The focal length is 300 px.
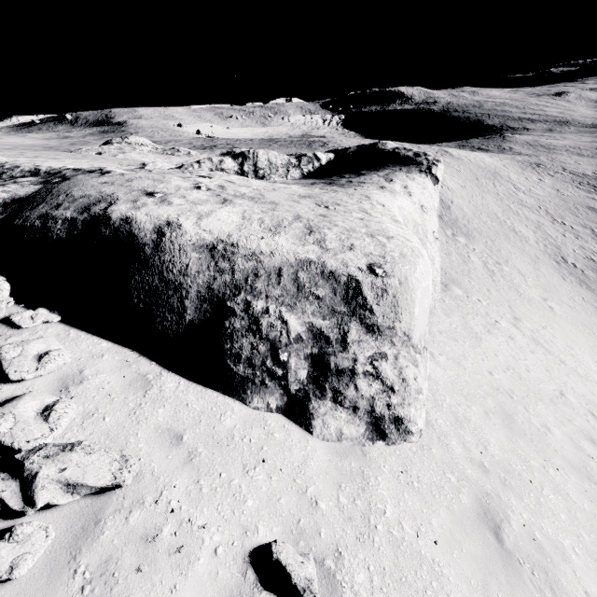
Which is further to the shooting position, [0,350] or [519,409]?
[519,409]

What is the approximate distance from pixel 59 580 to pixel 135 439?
168 cm

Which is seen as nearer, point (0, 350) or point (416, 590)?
point (416, 590)

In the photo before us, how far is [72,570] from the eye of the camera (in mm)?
3203

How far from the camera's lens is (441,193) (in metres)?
37.3

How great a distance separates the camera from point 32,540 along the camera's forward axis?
3.22m

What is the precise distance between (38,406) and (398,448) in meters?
6.27

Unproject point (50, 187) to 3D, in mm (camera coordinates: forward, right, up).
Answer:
(8047, -6676, 3005)

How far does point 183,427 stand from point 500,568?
5.40 metres

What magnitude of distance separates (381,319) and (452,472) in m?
3.31

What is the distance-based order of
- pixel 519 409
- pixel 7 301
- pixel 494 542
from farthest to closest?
pixel 519 409, pixel 7 301, pixel 494 542

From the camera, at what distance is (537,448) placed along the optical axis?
7.62m

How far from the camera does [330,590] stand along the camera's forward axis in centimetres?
370

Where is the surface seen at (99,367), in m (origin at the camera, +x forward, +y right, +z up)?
(5.58, -3.72, -1.28)

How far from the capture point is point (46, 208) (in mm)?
7016

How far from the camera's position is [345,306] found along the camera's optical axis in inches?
261

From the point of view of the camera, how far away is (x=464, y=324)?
585 inches

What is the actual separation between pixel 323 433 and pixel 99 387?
13.4ft

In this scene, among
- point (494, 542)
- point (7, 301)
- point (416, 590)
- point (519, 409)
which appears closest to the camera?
point (416, 590)

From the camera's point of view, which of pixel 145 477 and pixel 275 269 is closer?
pixel 145 477

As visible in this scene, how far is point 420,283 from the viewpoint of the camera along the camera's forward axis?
24.2ft

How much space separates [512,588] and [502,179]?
58100mm

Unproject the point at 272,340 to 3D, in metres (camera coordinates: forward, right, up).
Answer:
(6.08, -0.52, -0.85)
